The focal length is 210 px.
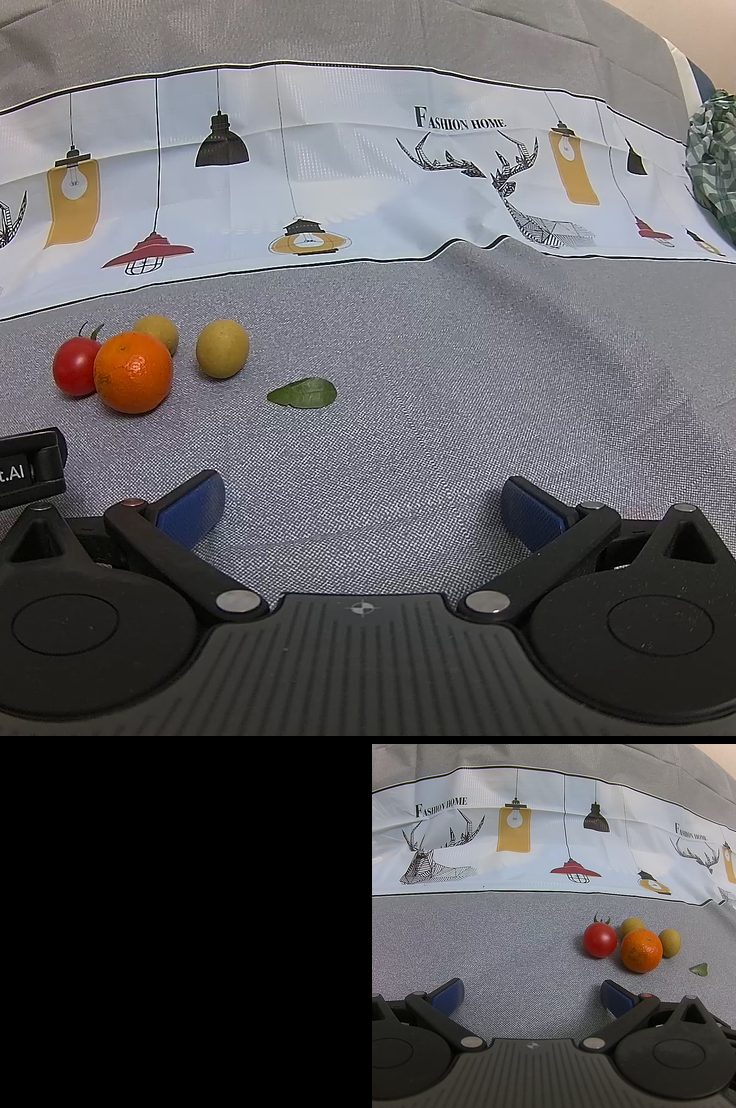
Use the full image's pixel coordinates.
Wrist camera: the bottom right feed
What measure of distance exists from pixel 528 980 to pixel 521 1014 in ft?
0.097

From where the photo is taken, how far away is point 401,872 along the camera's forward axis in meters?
0.263

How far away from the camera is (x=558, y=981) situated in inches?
6.13

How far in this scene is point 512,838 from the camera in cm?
35.7

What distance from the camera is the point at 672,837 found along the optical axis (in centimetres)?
42.7

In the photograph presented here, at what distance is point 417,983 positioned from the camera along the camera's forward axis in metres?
0.131

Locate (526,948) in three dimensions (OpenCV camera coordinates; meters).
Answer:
(-0.024, 0.020, 0.179)

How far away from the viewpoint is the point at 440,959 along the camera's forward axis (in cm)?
15.5

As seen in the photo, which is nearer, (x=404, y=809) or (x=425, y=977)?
(x=425, y=977)

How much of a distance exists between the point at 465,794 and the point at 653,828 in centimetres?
40.9

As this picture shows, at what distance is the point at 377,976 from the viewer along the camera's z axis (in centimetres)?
12.5

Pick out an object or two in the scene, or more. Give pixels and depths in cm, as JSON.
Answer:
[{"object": "red tomato", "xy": [599, 940], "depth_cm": 17.5}, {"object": "gray cloth", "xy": [484, 940], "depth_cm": 18.1}]

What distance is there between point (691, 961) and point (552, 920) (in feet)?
0.530

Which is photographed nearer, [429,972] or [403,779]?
[429,972]

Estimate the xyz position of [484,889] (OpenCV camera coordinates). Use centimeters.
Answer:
(-8.6, -4.6, 25.0)

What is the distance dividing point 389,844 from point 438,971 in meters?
0.367

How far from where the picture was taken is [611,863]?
14.12 inches

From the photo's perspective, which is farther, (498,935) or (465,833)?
(465,833)
